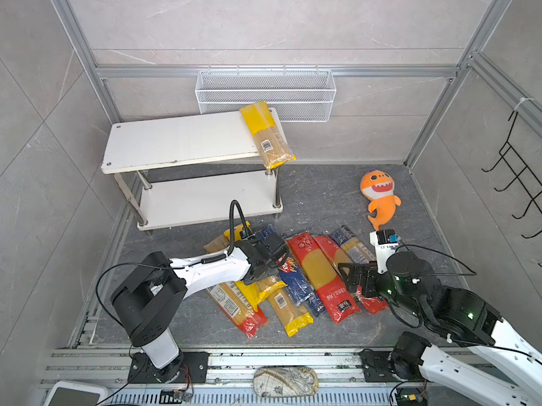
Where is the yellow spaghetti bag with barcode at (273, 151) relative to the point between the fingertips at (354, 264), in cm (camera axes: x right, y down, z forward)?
-20.0, -28.6, 1.6
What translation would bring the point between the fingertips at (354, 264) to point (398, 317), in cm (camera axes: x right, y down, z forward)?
5.9, 8.4, -10.8
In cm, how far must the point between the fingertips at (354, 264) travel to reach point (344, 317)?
17.9
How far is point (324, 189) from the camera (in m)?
1.144
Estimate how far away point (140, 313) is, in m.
0.454
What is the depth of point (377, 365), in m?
0.748
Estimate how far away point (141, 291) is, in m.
0.484
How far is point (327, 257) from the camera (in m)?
0.901
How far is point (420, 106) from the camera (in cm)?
105.6
